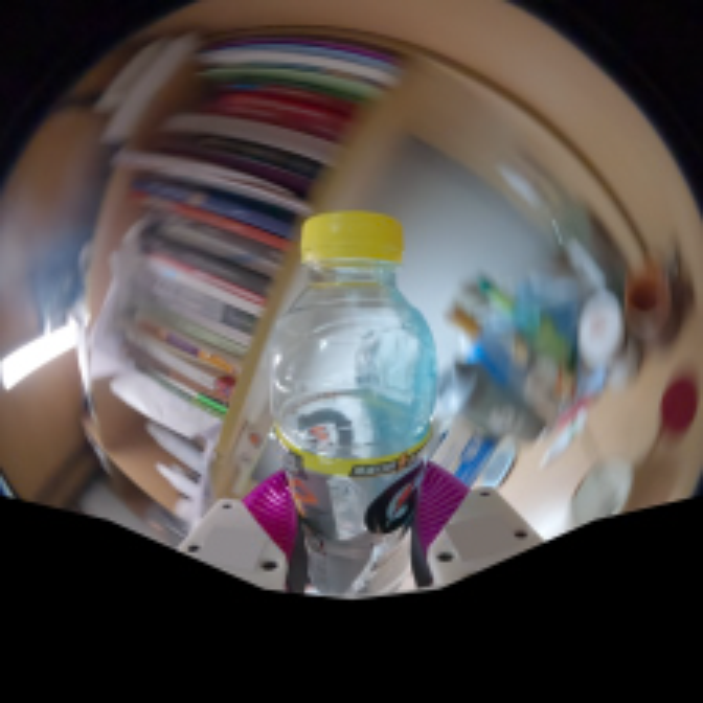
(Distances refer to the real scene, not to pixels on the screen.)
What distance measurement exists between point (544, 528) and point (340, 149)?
1.823 feet

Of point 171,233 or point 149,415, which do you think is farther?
point 149,415

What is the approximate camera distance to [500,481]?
0.411m

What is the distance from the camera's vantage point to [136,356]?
36.7 centimetres

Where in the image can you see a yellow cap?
(353, 236)

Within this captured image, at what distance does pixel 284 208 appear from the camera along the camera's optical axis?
254mm

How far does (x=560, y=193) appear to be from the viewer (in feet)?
0.838

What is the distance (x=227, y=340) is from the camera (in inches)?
13.57

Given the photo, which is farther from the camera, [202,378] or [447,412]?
[447,412]

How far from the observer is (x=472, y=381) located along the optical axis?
0.366 metres

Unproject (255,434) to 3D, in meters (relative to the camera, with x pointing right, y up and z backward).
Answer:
(-0.168, -0.146, -0.436)

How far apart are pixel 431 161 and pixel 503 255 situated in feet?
0.913

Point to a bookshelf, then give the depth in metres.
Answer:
(205, 221), 0.268 metres

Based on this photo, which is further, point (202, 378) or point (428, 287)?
point (428, 287)

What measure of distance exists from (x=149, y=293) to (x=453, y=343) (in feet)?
2.122

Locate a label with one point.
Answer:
[359, 462]

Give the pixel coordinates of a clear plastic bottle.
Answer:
(353, 378)

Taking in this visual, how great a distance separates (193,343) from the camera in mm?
348

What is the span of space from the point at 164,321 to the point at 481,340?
0.467 m

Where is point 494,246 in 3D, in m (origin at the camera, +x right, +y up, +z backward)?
(0.331, 0.243, -0.550)

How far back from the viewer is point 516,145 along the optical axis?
22.9 cm
